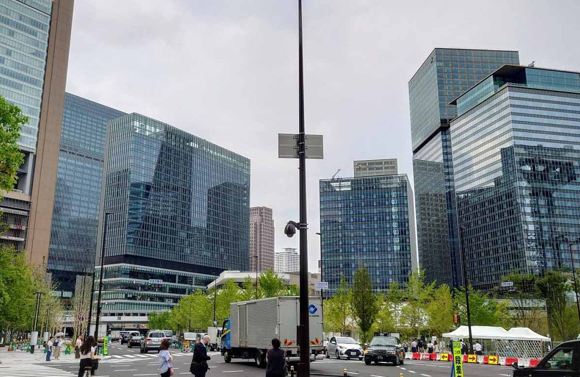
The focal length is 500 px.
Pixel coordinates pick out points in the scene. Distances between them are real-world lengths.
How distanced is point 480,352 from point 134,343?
3888cm

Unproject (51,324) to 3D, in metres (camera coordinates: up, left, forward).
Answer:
(-21.63, 37.79, 78.62)

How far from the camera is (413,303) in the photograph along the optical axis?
6379cm

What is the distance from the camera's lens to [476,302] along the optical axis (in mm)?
62138

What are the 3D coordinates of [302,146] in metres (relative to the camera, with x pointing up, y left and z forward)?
(1.25, -0.39, 14.78)

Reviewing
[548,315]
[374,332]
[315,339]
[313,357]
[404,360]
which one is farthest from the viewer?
[374,332]

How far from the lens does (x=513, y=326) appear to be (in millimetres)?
66576

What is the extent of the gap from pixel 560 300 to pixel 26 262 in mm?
64575

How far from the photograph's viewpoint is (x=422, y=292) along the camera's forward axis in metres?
66.5

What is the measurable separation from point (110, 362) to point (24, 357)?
10.5 m

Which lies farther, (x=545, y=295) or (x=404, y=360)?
(x=545, y=295)

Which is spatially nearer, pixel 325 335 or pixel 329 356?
pixel 329 356

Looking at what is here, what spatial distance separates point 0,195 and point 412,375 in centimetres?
2054

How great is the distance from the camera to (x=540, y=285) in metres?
64.8

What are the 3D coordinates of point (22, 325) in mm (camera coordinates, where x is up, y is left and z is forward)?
(-17448, 34039, 63162)

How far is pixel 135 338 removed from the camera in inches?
2453

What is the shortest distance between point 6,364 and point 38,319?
161 ft

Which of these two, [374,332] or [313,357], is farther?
[374,332]

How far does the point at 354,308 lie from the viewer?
189ft

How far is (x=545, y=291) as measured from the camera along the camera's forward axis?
2537 inches

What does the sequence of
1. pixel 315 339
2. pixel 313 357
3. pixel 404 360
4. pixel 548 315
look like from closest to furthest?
1. pixel 315 339
2. pixel 313 357
3. pixel 404 360
4. pixel 548 315

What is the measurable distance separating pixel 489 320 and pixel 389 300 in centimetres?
1230

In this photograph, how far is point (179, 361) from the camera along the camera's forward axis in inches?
1386
